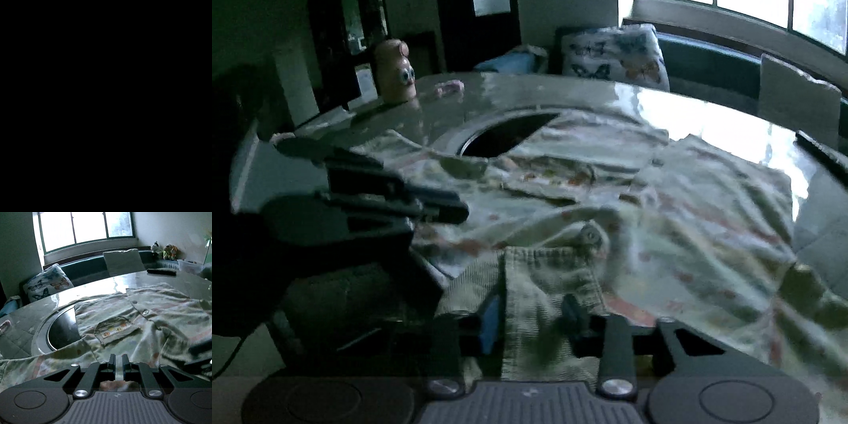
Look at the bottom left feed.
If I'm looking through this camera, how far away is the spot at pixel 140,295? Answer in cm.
~37.5 cm

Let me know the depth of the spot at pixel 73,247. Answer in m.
~2.194 m

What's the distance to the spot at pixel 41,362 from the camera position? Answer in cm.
~20.8 cm

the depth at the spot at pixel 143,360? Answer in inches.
~6.6 in

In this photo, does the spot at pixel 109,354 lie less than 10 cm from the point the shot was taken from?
no

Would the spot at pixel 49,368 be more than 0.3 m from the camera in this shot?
no

